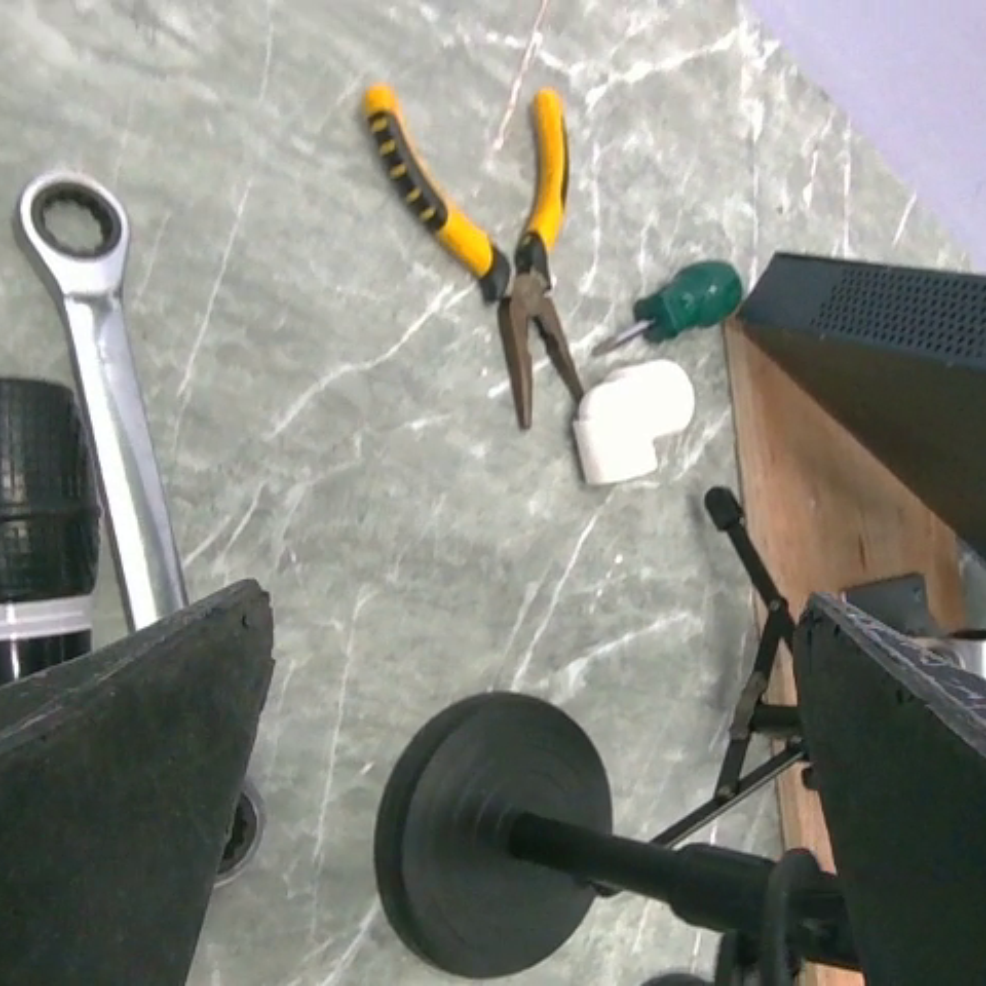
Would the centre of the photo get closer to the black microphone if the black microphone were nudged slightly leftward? no
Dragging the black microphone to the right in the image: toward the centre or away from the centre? toward the centre
